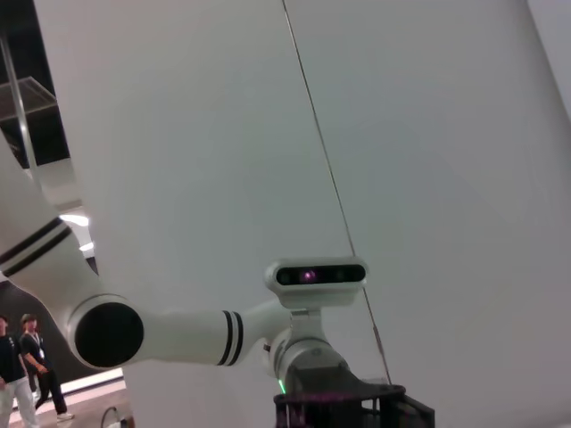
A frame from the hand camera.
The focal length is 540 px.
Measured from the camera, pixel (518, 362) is 0.839m away.
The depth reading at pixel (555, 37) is 0.837m.
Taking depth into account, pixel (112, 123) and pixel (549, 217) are 0.716m apart.
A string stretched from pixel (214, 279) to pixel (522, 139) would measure 0.543m.
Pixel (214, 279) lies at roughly 0.855m from the camera.
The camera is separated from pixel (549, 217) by 0.865m.
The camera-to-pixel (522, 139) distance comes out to 0.880m.
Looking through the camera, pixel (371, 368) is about 0.838m away.
